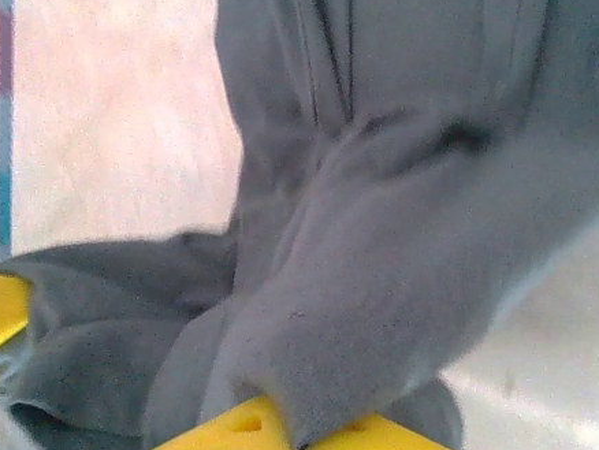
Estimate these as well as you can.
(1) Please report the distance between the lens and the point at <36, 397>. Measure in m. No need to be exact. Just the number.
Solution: 0.17
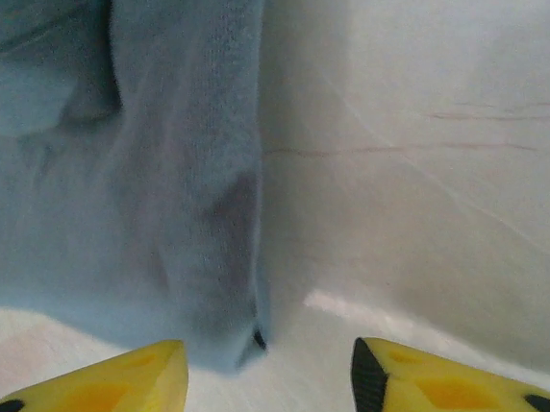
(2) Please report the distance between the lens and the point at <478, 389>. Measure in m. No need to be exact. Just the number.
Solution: 0.07
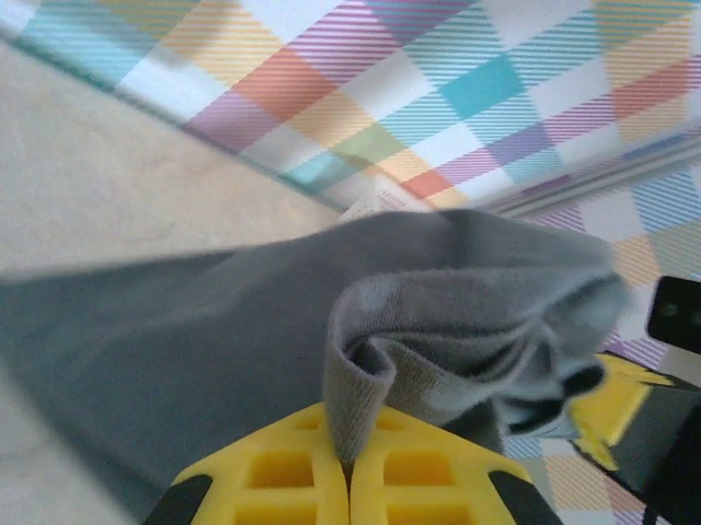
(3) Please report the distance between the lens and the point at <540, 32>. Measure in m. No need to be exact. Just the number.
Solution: 0.46
